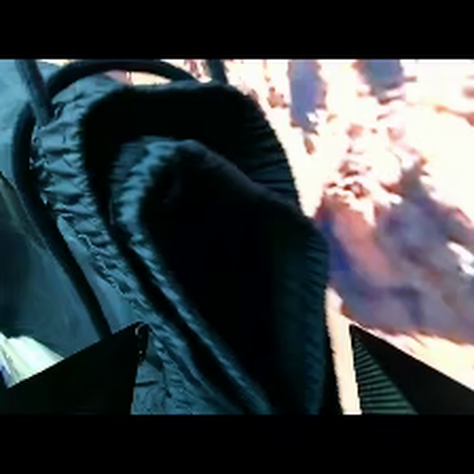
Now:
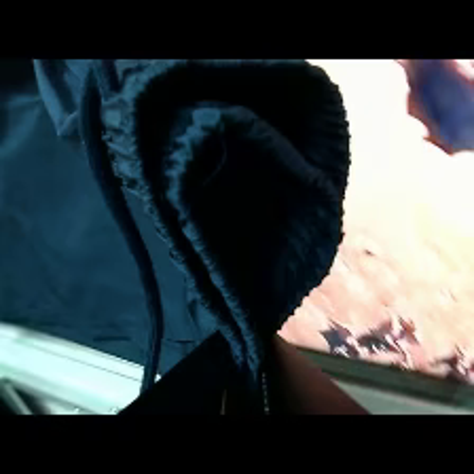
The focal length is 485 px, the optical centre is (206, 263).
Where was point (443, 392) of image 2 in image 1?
out of view
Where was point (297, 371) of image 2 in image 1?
on the gripper
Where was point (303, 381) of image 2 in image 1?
on the gripper
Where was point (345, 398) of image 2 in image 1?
on the gripper
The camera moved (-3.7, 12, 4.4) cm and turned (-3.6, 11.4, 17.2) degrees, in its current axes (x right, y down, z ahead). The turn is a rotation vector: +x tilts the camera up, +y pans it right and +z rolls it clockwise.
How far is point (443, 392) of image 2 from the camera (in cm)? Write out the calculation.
Same point in image 1: out of view, so can't triangulate
Estimated depth ≈ 30.8 cm
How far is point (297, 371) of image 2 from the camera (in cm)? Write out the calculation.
Same point in image 1: it moves with the camera, so can't triangulate
Estimated depth ≈ 12.6 cm
